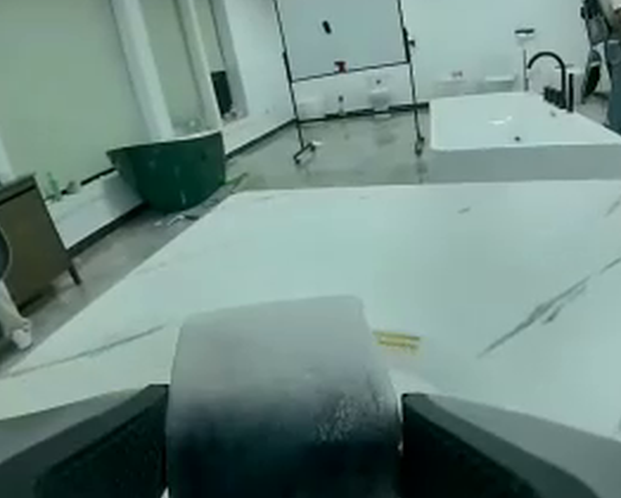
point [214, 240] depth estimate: 47 cm
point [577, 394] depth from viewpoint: 19 cm
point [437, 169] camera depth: 136 cm
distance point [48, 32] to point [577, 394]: 366 cm
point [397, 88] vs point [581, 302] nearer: Point [581, 302]
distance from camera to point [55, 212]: 242 cm
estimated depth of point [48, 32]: 225 cm
